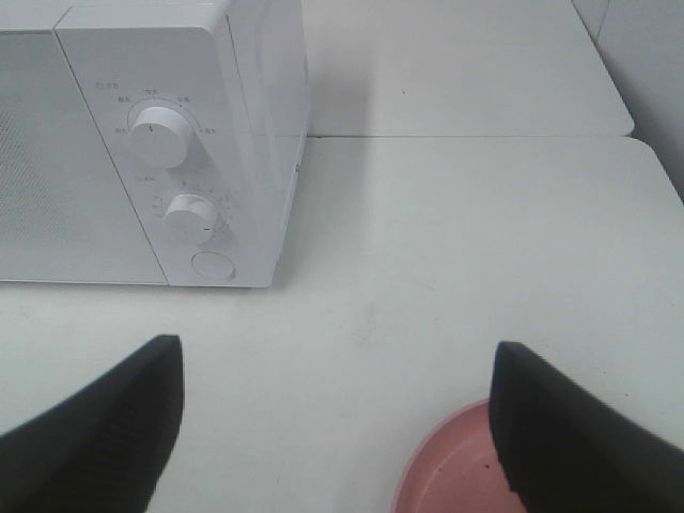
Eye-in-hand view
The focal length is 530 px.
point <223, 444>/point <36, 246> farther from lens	point <36, 246>
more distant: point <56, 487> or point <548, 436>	point <548, 436>
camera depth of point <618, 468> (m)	0.075
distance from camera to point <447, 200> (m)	0.551
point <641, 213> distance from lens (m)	0.526
